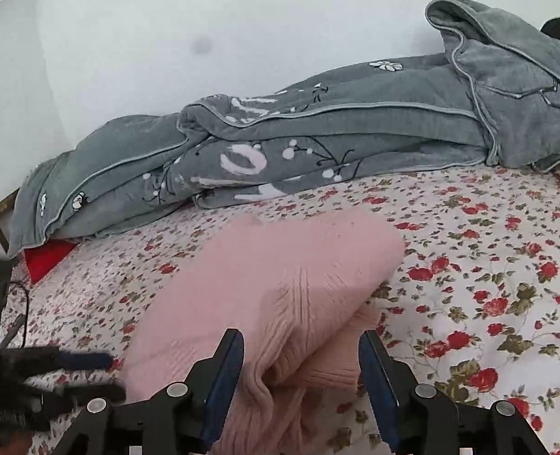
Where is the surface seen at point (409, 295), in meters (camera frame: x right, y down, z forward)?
(0.107, 0.054, 0.211)

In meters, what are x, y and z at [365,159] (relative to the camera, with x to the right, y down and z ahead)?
(0.150, -0.126, 0.485)

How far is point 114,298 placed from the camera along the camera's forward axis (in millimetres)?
393

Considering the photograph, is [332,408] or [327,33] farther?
[327,33]

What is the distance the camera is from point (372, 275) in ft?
0.561

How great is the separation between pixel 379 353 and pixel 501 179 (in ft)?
1.410

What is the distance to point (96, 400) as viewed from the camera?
0.062 meters

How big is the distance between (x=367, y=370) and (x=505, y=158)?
48.6 cm

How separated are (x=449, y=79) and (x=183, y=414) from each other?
584 mm

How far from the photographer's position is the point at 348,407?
140mm

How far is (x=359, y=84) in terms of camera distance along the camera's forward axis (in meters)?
0.502

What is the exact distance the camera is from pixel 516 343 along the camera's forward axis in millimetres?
126

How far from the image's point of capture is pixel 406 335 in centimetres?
17.4

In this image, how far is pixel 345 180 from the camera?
497mm

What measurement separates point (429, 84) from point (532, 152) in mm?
219

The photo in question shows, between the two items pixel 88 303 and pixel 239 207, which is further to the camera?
pixel 239 207

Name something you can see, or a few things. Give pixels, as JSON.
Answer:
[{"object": "pink ribbed knit garment", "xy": [278, 300]}]

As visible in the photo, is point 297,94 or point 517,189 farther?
point 297,94
